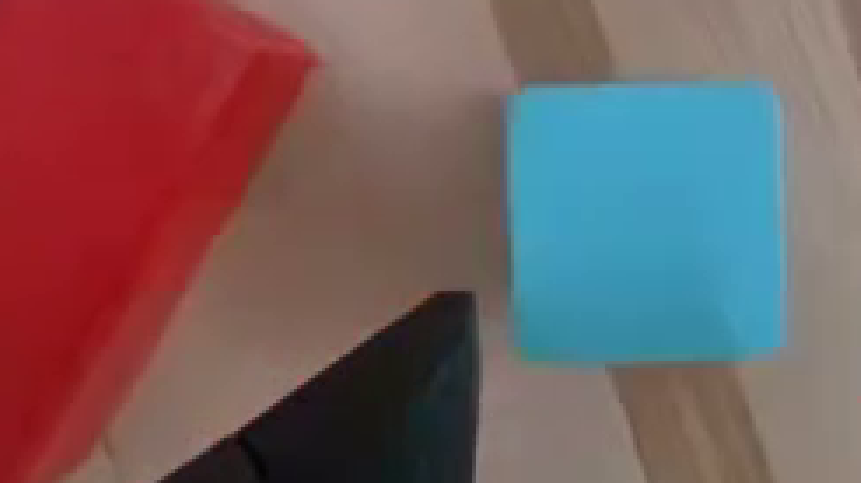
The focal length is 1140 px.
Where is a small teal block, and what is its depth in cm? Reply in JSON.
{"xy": [642, 159], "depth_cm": 12.2}
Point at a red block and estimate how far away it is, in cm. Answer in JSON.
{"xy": [82, 141], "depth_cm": 11.8}
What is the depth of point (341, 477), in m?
0.07
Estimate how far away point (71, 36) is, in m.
0.12
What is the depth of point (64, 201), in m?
0.12
